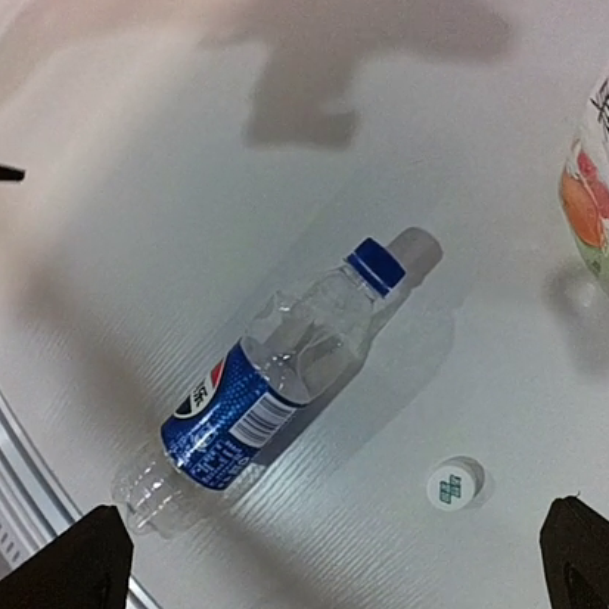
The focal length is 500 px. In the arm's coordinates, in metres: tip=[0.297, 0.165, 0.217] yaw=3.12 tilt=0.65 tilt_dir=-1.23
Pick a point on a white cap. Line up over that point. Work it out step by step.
White cap: at (454, 487)
Spot straight below the gripper: (424, 423)
Gap right in the picture ≈ 0.019 m
Gap up in the picture ≈ -0.038 m
Picture right, in the arm's axes = (cos(yaw), sin(yaw)) = (cos(3.12), sin(3.12)) = (-1.000, 0.022)
Picture up, in the arm's axes = (-sin(yaw), cos(yaw)) = (-0.022, -1.000)
Move = gap right × picture right + gap up × picture up = 0.019 × (-1.000, 0.022) + (-0.038) × (-0.022, -1.000) = (-0.018, 0.038) m
New position = tip + move = (0.297, 0.165) + (-0.018, 0.038) = (0.279, 0.203) m
Distance to move = √((-0.018)² + 0.038²) = 0.042 m
Lined up before the move (within 0.02 m)? 0.042 ≥ 0.02, so no
